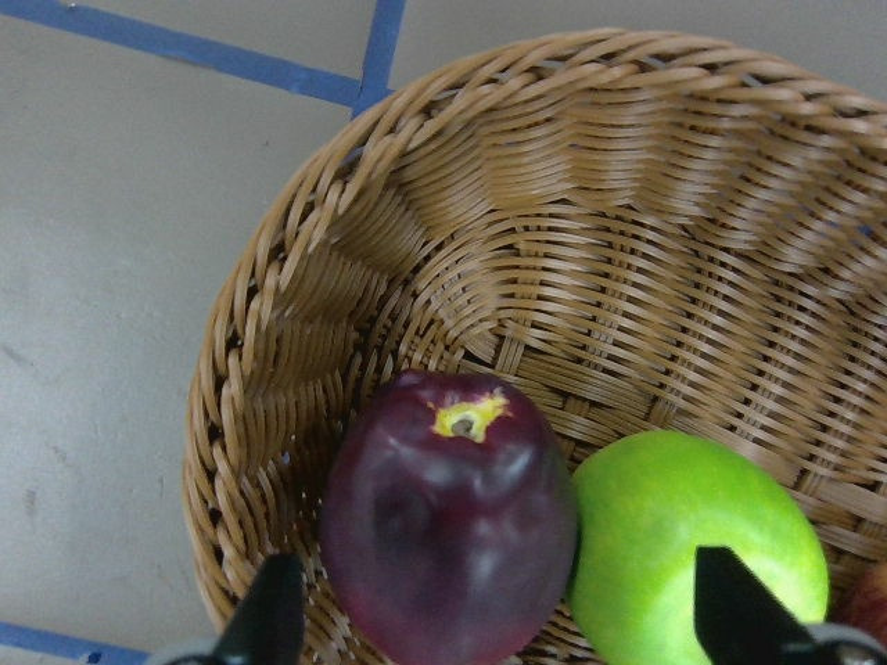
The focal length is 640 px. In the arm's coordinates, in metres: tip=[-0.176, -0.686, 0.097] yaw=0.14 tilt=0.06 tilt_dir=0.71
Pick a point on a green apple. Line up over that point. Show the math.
Green apple: pixel (663, 492)
Where the gripper would land: (490, 552)
Offset right in the image ≈ 0.051 m
Offset up in the image ≈ 0.009 m
Image right, in the arm's axes = (cos(yaw), sin(yaw)) = (cos(0.14), sin(0.14)) = (0.990, 0.140)
Image up, in the arm's axes = (-sin(yaw), cos(yaw)) = (-0.140, 0.990)
Move = offset right × image right + offset up × image up = 0.051 × (0.990, 0.140) + 0.009 × (-0.140, 0.990) = (0.049, 0.016) m
Goal = tip + move = (-0.176, -0.686) + (0.049, 0.016) = (-0.127, -0.670) m
Distance to move = √(0.049² + 0.016²) = 0.052 m
Lined up before moving (within 0.02 m)? 0.052 ≥ 0.02, so no
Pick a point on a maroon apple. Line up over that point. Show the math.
Maroon apple: pixel (448, 516)
Where the gripper would land: (490, 552)
Offset right in the image ≈ -0.011 m
Offset up in the image ≈ 0.010 m
Image right, in the arm's axes = (cos(yaw), sin(yaw)) = (cos(0.14), sin(0.14)) = (0.990, 0.140)
Image up, in the arm's axes = (-sin(yaw), cos(yaw)) = (-0.140, 0.990)
Move = offset right × image right + offset up × image up = -0.011 × (0.990, 0.140) + 0.010 × (-0.140, 0.990) = (-0.012, 0.008) m
Goal = tip + move = (-0.176, -0.686) + (-0.012, 0.008) = (-0.188, -0.678) m
Distance to move = √((-0.012)² + 0.008²) = 0.014 m
Lined up before moving (within 0.02 m)? 0.014 < 0.02, so yes
